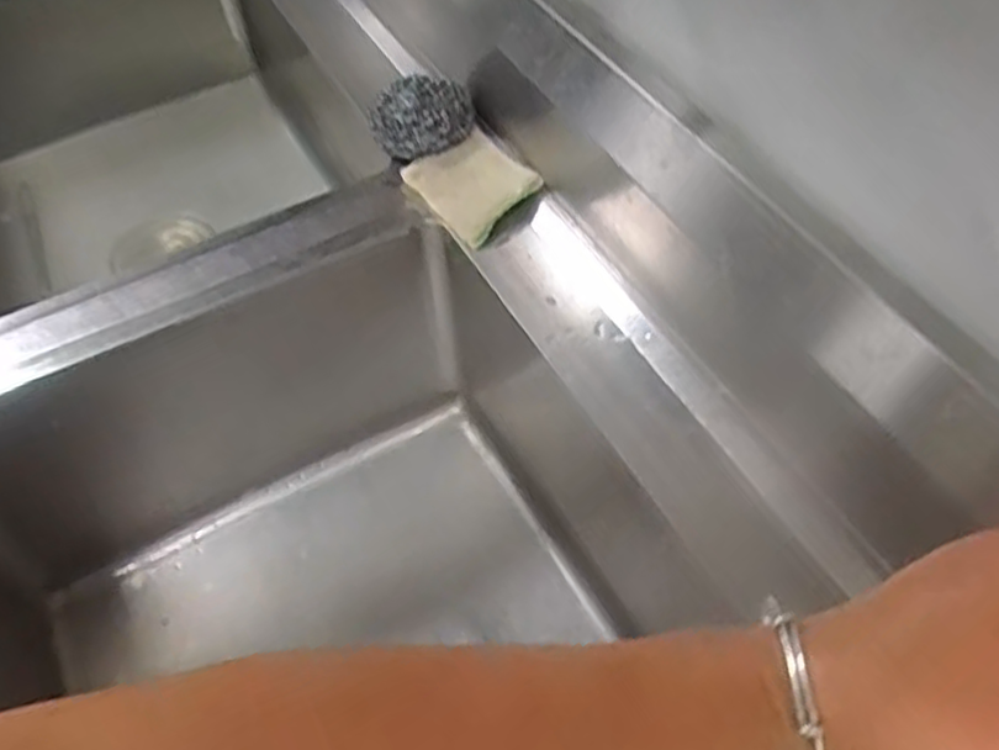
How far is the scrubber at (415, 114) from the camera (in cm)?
69.8
